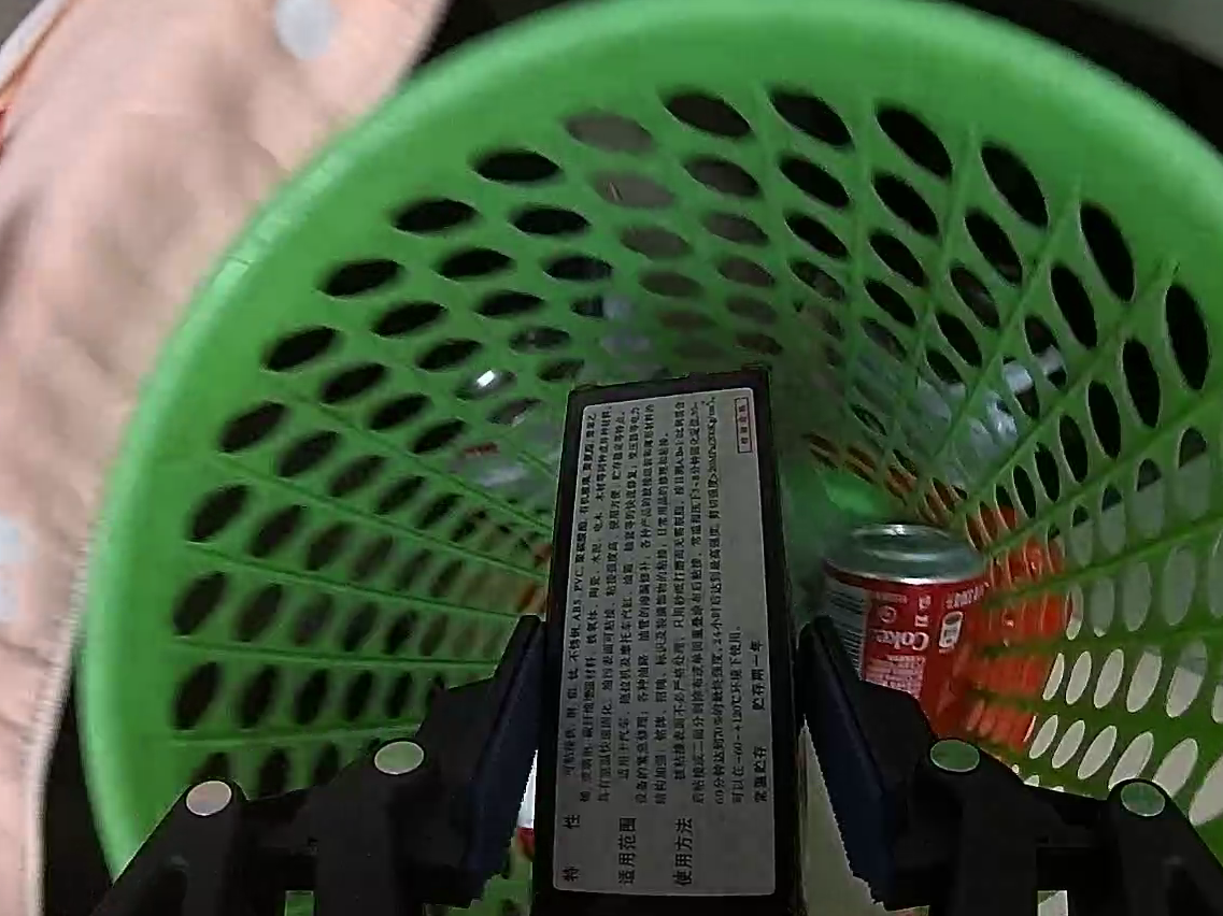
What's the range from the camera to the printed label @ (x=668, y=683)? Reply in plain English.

Seen from the camera, the printed label @ (x=668, y=683) lies at a depth of 10.4 centimetres.

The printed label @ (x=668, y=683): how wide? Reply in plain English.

The printed label @ (x=668, y=683) is approximately 3.4 centimetres in width.

